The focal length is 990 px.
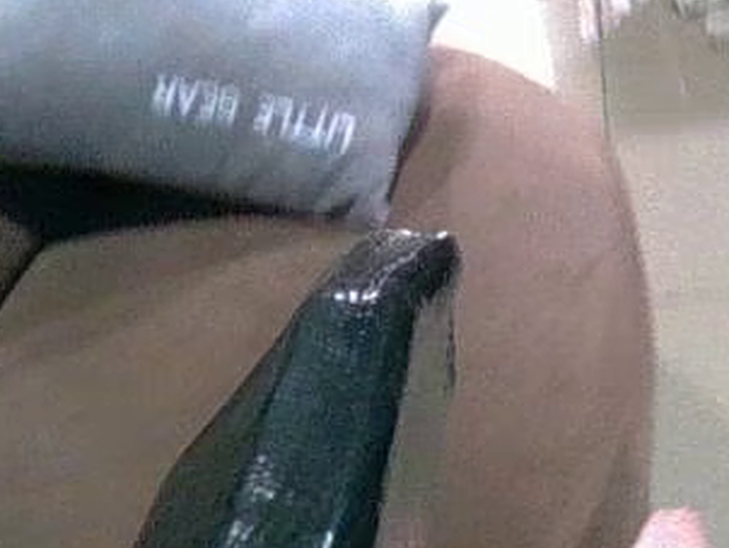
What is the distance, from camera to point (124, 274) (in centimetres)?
76.8

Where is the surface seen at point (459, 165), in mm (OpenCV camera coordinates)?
(72, -82, 737)

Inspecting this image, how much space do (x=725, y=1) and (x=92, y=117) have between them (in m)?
1.10

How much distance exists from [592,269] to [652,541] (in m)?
0.20

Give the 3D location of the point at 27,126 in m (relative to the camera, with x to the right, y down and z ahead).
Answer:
(-0.230, -0.104, 0.724)

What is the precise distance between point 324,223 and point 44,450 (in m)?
0.23

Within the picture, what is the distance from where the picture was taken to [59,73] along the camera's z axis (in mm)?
712

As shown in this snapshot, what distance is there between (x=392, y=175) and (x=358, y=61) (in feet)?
0.28

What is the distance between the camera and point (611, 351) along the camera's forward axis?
613mm

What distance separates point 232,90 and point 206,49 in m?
0.04

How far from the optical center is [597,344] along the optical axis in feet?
2.00

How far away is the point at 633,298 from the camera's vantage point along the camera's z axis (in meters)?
0.66

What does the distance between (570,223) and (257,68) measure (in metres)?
0.25

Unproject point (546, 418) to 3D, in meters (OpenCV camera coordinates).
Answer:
(0.105, 0.083, 0.565)

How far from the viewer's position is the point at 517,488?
1.765 ft

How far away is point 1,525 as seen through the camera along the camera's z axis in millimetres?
629

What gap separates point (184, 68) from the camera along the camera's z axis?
0.70m

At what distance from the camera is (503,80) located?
83.7 cm
